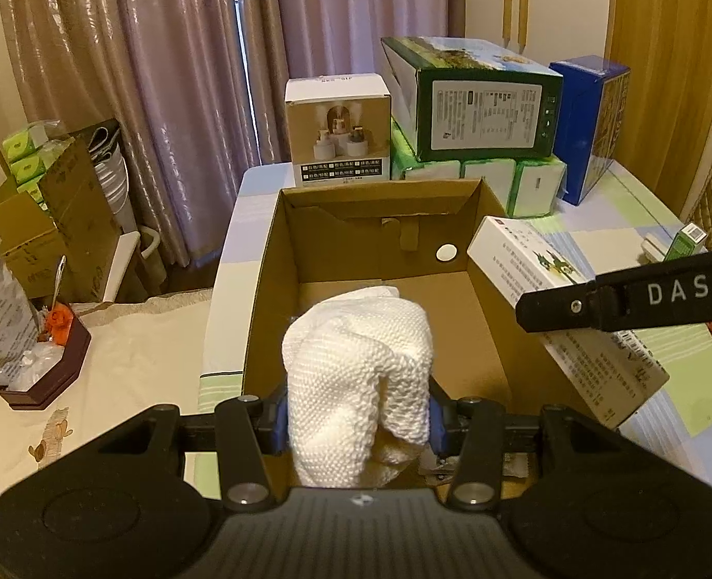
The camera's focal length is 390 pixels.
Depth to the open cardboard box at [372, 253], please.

~435 millimetres

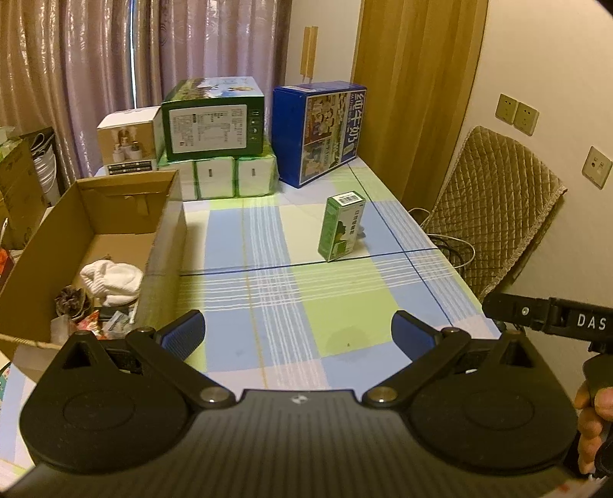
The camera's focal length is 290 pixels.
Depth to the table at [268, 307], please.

~413 millimetres

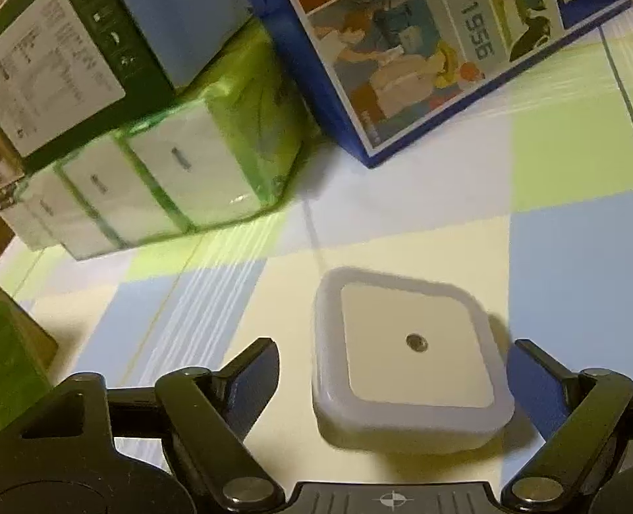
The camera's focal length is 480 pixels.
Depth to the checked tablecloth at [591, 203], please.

~209 millimetres

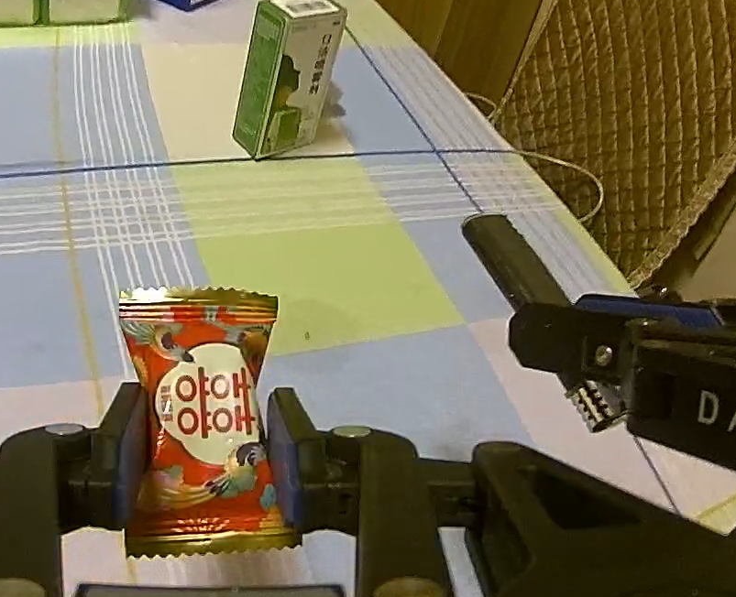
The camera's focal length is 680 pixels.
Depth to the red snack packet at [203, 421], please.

~150 millimetres

